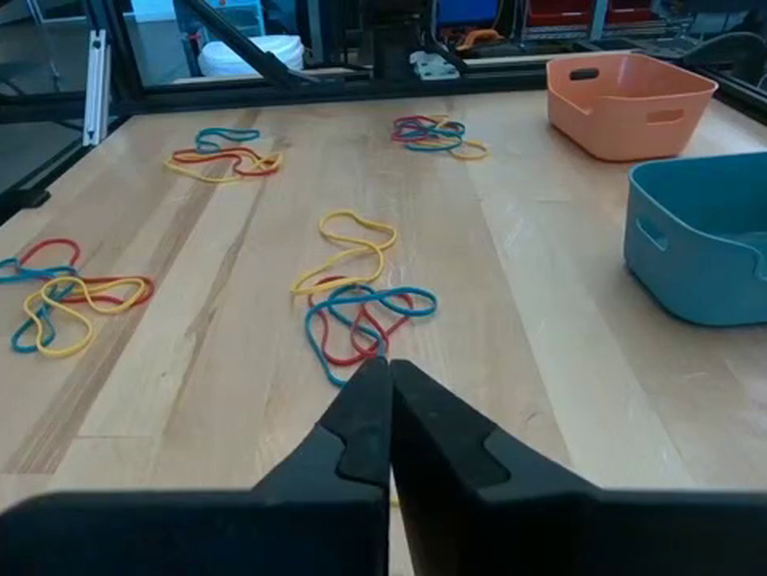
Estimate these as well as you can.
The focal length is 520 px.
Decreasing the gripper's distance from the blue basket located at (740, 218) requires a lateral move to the right.
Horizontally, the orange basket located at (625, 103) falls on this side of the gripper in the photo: right
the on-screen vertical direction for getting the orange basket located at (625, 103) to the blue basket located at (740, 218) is down
